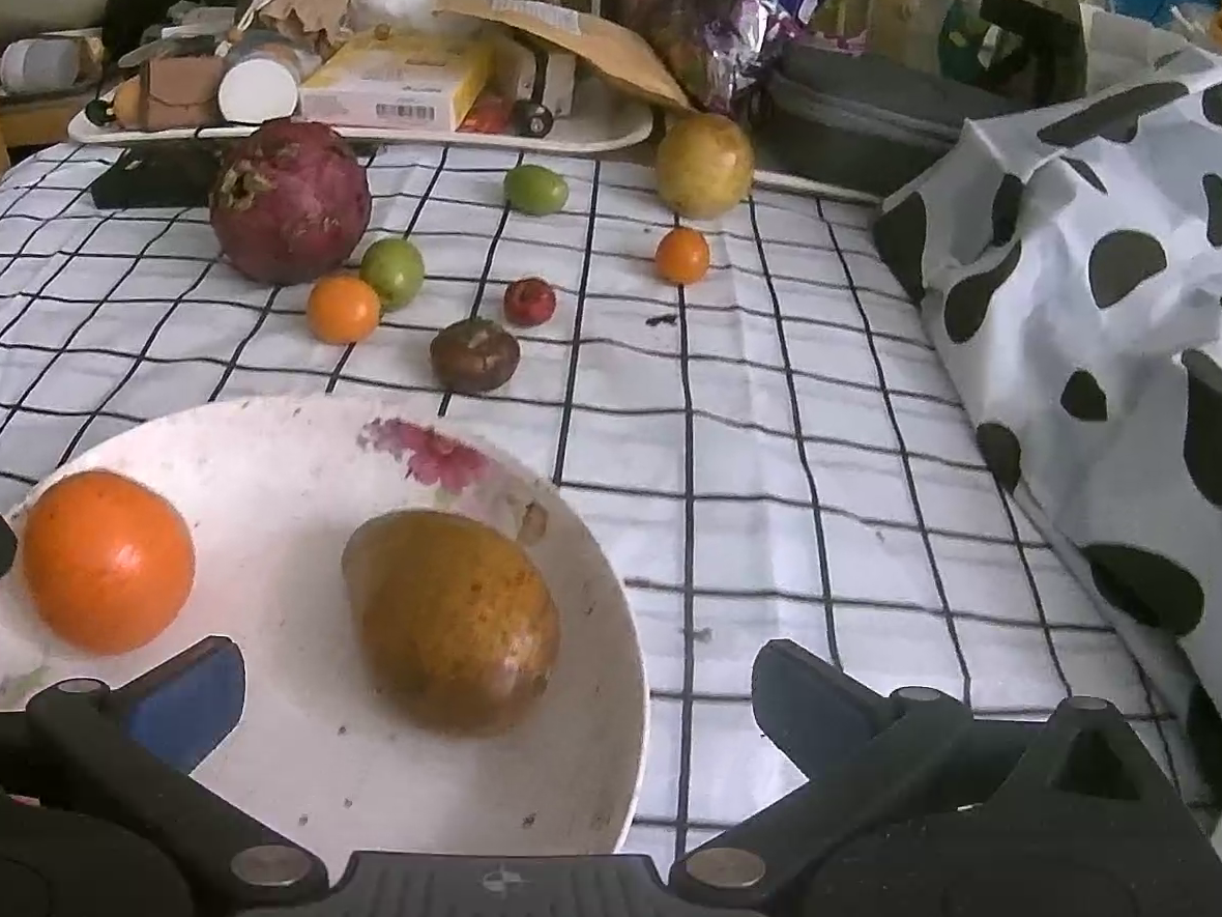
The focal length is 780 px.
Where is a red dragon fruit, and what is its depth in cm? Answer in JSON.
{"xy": [289, 201], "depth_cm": 31.1}
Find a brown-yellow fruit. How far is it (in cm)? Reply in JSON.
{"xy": [456, 612], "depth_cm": 18.2}
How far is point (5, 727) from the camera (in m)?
0.07
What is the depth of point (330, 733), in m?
0.20
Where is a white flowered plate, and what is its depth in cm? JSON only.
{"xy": [271, 481], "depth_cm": 24.9}
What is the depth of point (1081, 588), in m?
0.24
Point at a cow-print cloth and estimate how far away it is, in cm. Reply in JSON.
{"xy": [1123, 266], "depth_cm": 27.4}
